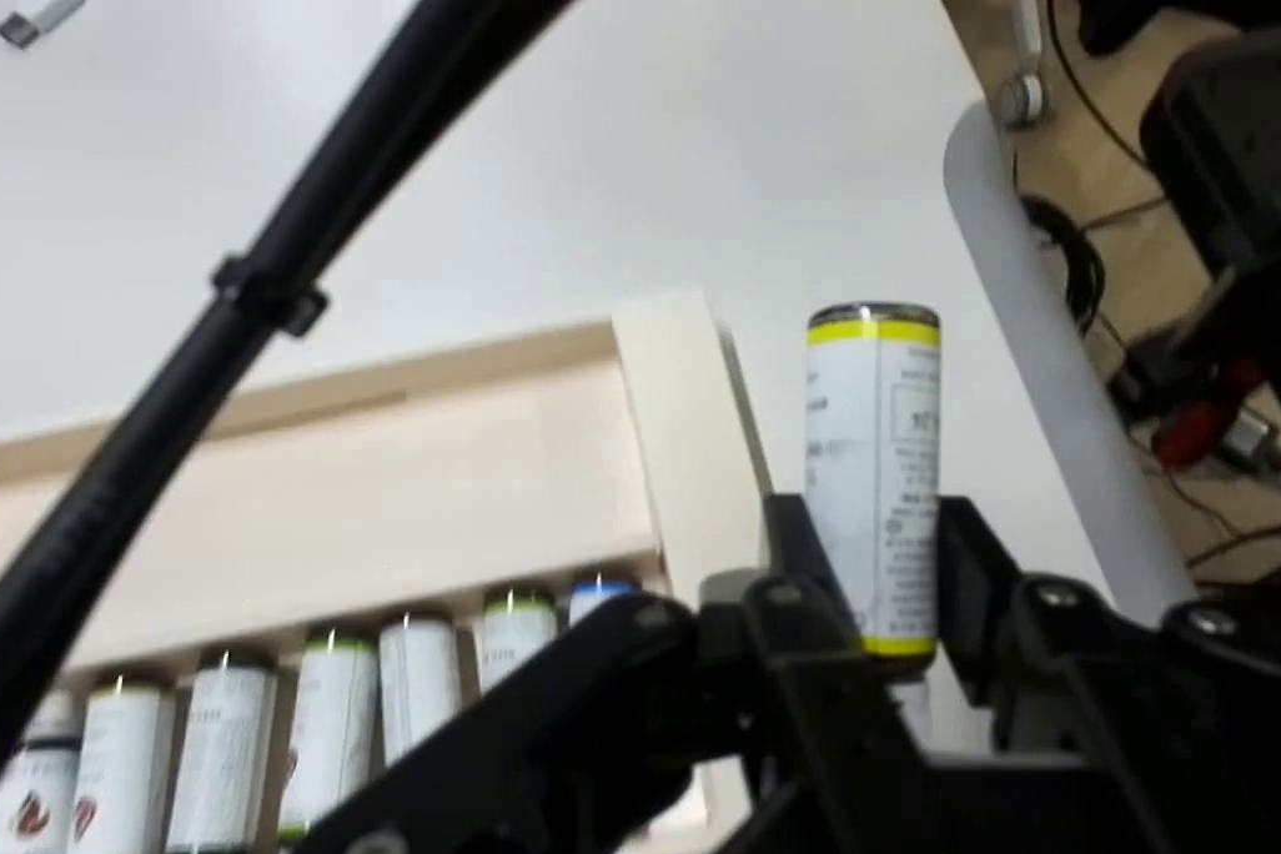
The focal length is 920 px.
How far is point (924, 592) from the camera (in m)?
0.155
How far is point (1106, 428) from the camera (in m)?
0.339
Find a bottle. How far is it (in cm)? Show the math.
Location: (873, 480)
Edge pixels: (804, 483), (939, 486)
Size in pixels = √((939 − 804)² + (486 − 483)²) = 135 px
True size ≈ 2.3 cm
Depth = focal length × true size / size in pixels = 920 × 2.3 / 135 = 15.7 cm
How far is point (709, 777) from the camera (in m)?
0.274
